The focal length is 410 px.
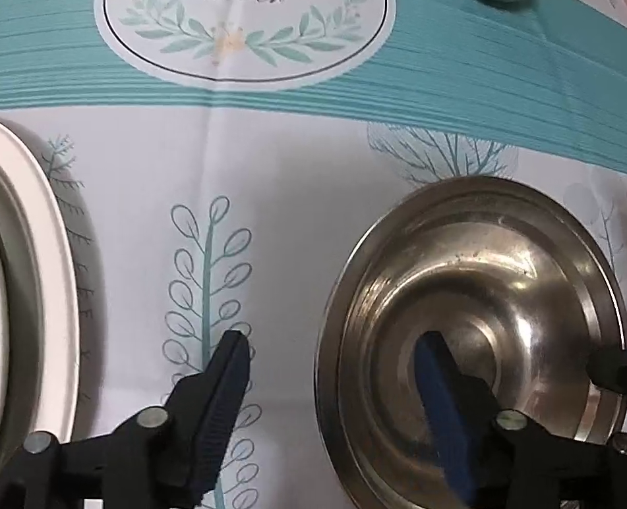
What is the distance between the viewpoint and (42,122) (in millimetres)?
171

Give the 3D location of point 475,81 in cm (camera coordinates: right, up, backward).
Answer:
(10.6, 11.2, -23.3)

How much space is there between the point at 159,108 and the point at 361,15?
14.3cm

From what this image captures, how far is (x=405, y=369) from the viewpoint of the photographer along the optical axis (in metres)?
0.170

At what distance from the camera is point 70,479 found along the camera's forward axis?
6.4 cm

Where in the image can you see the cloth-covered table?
(264, 161)

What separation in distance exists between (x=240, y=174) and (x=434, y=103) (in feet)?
0.401

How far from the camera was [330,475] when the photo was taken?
158 mm

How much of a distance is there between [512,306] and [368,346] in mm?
74

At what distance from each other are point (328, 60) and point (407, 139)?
0.213ft

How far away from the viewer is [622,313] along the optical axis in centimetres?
14.9

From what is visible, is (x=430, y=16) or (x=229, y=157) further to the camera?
(x=430, y=16)

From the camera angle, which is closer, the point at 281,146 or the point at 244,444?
the point at 244,444

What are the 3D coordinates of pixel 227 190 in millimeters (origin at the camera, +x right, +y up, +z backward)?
(-40, 29, -182)

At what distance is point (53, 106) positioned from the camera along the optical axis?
0.574 feet

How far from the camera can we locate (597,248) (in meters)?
0.156

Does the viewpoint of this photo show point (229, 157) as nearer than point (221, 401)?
No

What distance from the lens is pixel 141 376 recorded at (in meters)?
0.154
